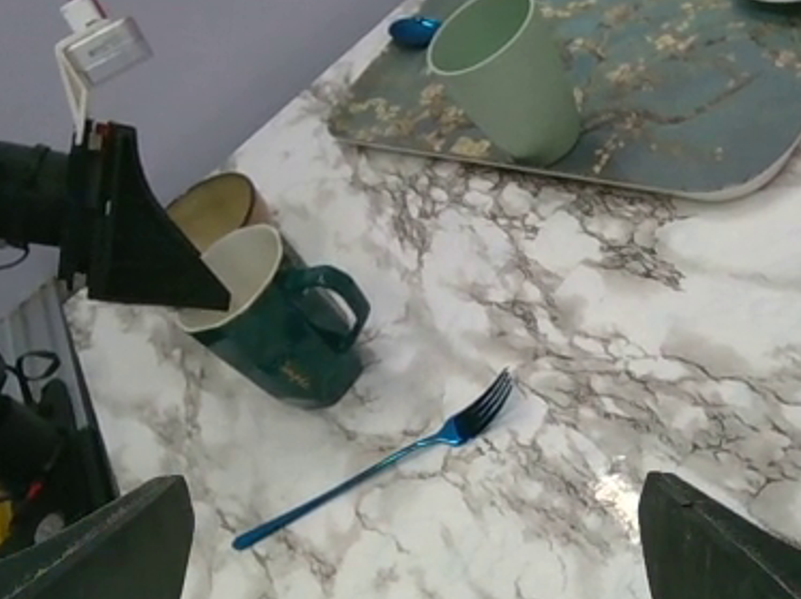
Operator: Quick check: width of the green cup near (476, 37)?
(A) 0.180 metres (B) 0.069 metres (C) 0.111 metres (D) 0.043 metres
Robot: (B) 0.069 metres
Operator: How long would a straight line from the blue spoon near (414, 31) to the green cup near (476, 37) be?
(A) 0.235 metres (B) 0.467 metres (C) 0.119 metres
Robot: (A) 0.235 metres
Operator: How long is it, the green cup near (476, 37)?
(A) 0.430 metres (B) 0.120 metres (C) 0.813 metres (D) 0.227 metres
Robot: (B) 0.120 metres
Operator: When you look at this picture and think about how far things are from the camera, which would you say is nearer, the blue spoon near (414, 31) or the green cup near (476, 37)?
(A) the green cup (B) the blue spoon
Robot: (A) the green cup
